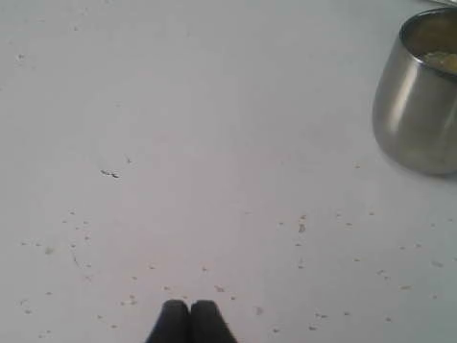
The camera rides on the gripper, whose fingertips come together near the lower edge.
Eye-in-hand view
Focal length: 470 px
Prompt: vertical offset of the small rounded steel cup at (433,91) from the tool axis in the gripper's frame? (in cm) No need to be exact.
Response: 4 up

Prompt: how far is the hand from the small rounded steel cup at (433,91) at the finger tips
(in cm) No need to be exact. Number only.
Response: 20

